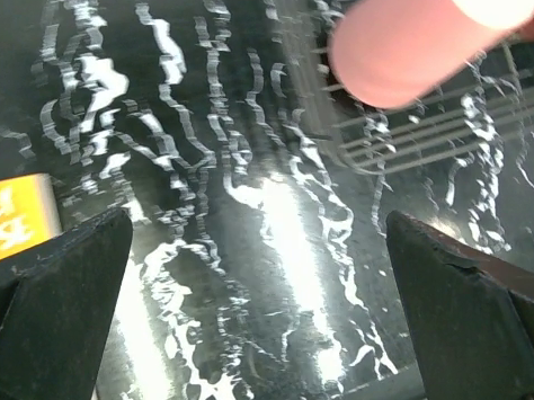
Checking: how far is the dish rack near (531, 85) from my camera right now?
Roughly 404 mm.
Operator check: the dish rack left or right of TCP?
Easy: right.
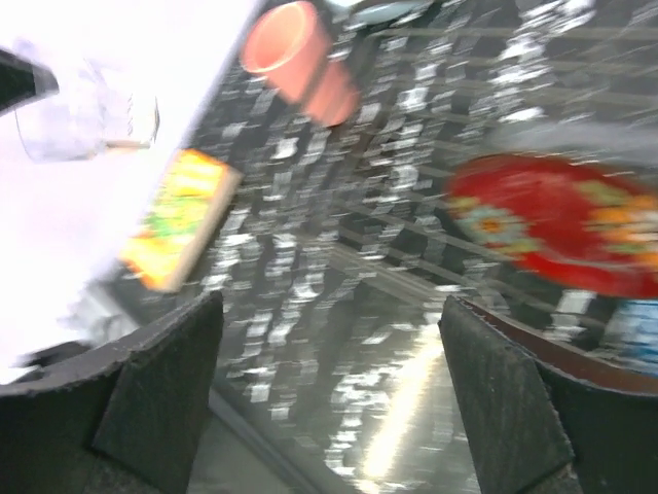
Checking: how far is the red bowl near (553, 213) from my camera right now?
Roughly 266 mm.
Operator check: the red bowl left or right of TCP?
Easy: right.
